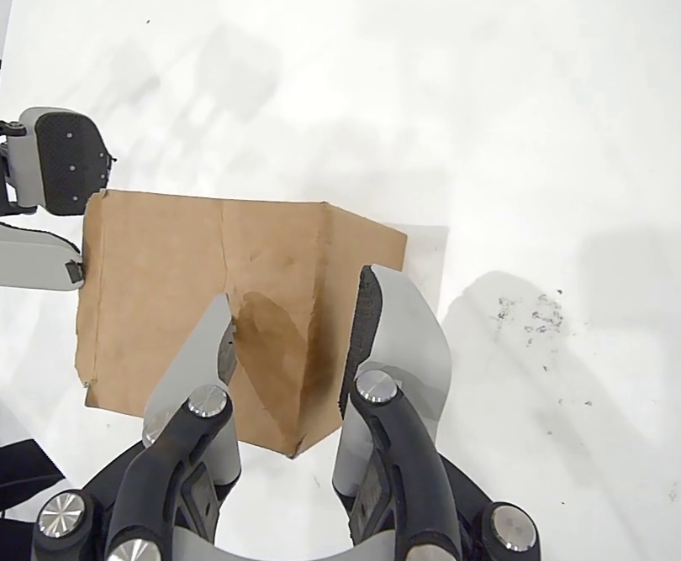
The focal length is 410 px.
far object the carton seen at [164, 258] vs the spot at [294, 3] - The spot at [294, 3].
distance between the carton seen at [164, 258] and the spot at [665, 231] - 6.8 inches.
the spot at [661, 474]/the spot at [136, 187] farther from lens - The spot at [136, 187].
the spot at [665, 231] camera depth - 5.7 inches.
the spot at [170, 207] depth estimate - 5.0 inches.
